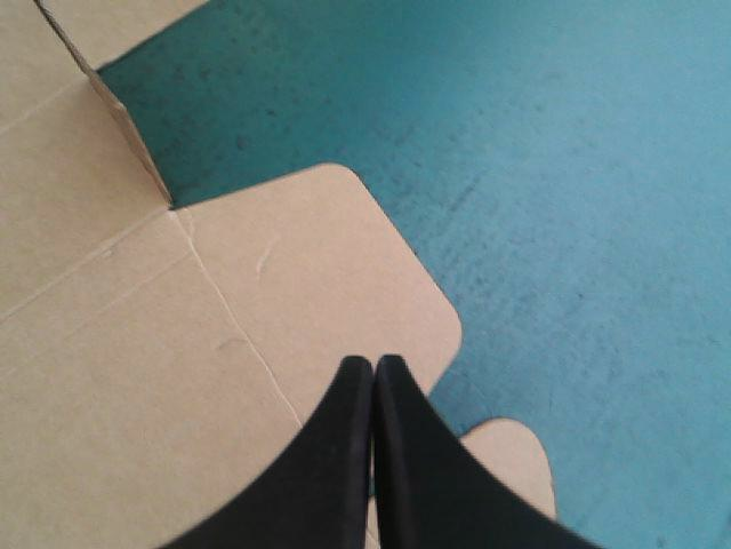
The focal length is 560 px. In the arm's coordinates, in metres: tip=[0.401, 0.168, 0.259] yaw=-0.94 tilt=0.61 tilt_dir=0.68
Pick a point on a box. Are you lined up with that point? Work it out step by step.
Box: at (310, 276)
Spot straight below the gripper: (375, 392)
Gap right in the picture ≈ -0.037 m
Gap up in the picture ≈ 0.062 m
Picture right, in the arm's axes = (cos(yaw), sin(yaw)) = (cos(-0.94), sin(-0.94)) = (0.590, -0.808)
Picture up, in the arm's axes = (-sin(yaw), cos(yaw)) = (0.808, 0.590)
Move = gap right * picture right + gap up * picture up = -0.037 * (0.590, -0.808) + 0.062 * (0.808, 0.590) = (0.028, 0.066) m
Goal = tip + move = (0.401, 0.168) + (0.028, 0.066) = (0.429, 0.234) m
Length of the move = sqrt(0.028^2 + 0.066^2) = 0.072 m
Lined up (within 0.02 m)? 0.072 >= 0.02, so no
